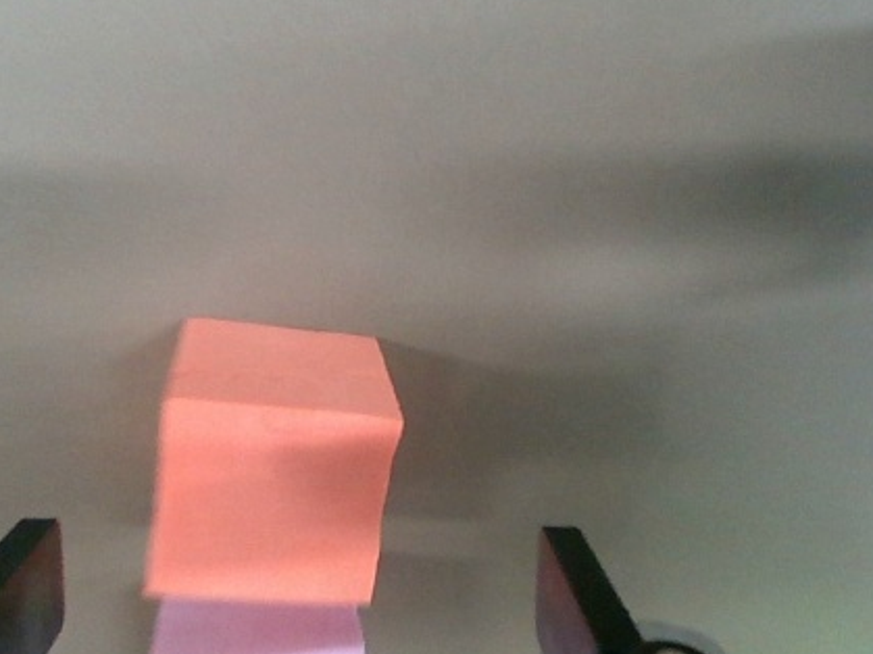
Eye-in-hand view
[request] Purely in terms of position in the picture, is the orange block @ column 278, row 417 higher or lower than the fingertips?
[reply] higher
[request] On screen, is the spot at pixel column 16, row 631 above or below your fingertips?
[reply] below
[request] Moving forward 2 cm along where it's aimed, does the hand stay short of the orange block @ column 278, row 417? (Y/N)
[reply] Y
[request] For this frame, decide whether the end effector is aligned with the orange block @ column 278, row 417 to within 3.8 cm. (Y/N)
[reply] Y
